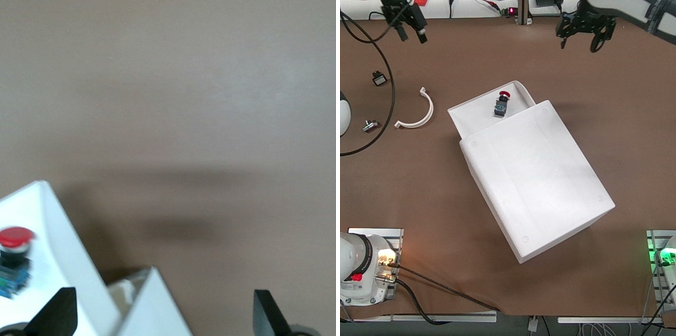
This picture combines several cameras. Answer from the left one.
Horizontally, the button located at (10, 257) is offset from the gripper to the left.
